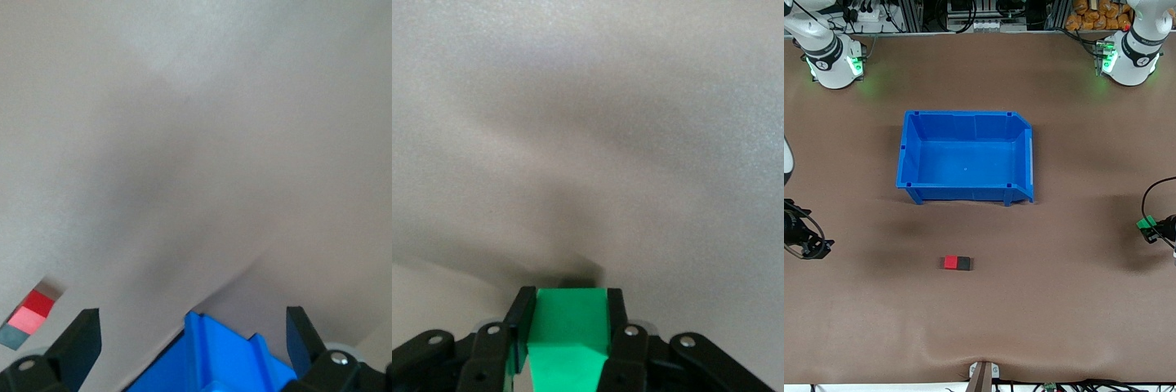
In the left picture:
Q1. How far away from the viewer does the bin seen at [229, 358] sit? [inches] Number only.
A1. 17

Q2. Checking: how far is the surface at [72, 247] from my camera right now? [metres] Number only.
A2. 0.43

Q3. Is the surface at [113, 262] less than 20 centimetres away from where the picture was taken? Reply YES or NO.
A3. NO

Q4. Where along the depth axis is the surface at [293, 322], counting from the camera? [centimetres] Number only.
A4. 13

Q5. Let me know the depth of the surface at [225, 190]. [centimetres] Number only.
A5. 42

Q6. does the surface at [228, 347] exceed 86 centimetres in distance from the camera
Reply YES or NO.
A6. NO

